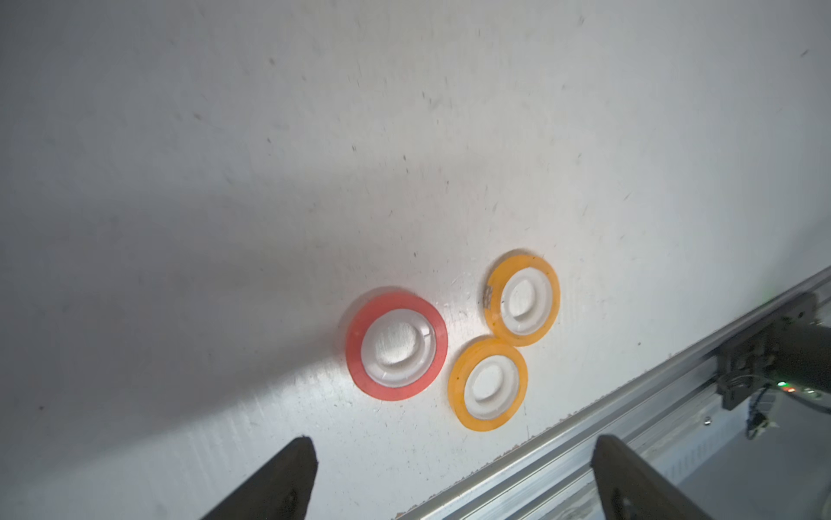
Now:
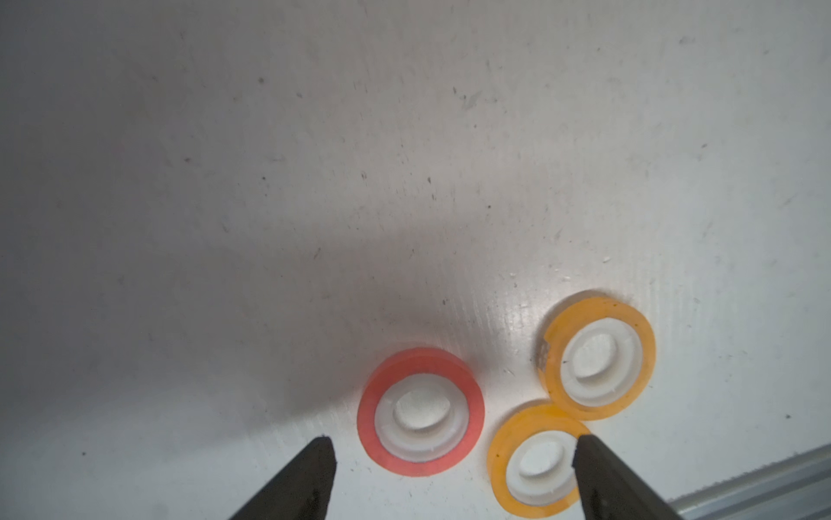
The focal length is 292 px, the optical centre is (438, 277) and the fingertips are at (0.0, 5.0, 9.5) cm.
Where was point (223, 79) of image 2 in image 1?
[238, 54]
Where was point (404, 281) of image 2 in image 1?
[384, 236]
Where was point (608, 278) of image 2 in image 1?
[528, 241]
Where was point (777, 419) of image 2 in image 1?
[633, 346]
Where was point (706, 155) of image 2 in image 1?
[582, 161]
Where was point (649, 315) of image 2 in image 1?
[555, 268]
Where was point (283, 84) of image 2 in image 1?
[291, 67]
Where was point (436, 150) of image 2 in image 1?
[410, 136]
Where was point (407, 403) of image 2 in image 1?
[386, 338]
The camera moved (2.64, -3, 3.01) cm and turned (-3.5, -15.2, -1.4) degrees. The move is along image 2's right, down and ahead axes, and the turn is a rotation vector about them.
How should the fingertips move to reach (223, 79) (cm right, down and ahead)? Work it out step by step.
In image 1: (238, 54)
Lens distortion: small
Without the rotation = (238, 54) rotated by (3.5, 15.2, 1.4) degrees = (335, 52)
Parallax in x = 335 - 223 = 112 px
Pixels from centre = 335 - 438 = -103 px
Depth = (focal length × move right - pixels from centre × move ahead) / parallax = (292 × 2.64 - (-103) × 3.01) / 112 = (770.88 - (-310.03)) / 112 = 1080.91 / 112 = 9.7 cm
Right of the camera ≈ -7.2 cm
Down from the camera ≈ -6.2 cm
From the fingertips = (right, down, depth) - fingertips = (-7.2, -6.2, 9.7) - (0.0, 5.0, 9.5) = (-7.2, -11.2, 0.2) cm
Between the fingers? no
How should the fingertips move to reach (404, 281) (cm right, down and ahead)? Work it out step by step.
In image 1: (384, 236)
Lens distortion: small
Without the rotation = (384, 236) rotated by (3.5, 15.2, 1.4) degrees = (463, 218)
Parallax in y = 218 - 281 = -63 px
Pixels from centre = 218 - 277 = -59 px
Depth = (focal length × move down - pixels from centre × move ahead) / parallax = (292 × (-3) - (-59) × 3.01) / (-63) = (-876 - (-177.59)) / (-63) = -698.41 / (-63) = 11.1 cm
Right of the camera = (x - centre x) × depth / focal length = (404 - 438) × 11.1 / 292 = -1.3 cm
Down from the camera = (y - centre y) × depth / focal length = (281 - 277) × 11.1 / 292 = 0.2 cm
From the fingertips = (right, down, depth) - fingertips = (-1.3, 0.2, 11.1) - (0.0, 5.0, 9.5) = (-1.3, -4.8, 1.6) cm
Between the fingers? no
